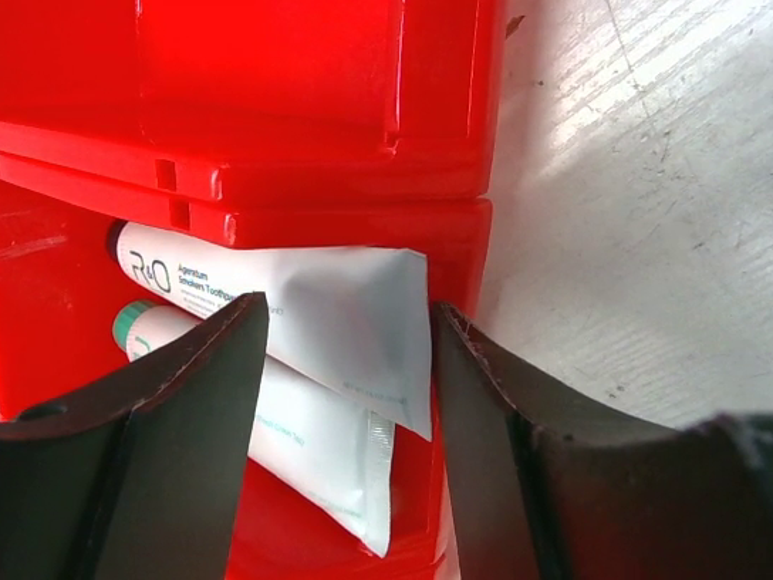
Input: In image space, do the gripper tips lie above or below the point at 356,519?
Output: above
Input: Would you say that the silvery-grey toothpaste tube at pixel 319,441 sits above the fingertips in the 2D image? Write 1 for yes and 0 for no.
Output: 0
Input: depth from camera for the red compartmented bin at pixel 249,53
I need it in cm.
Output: 20.1 cm
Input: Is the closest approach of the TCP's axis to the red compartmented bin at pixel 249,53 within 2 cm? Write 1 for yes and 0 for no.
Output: 0
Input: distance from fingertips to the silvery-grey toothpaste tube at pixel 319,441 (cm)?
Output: 4.7 cm
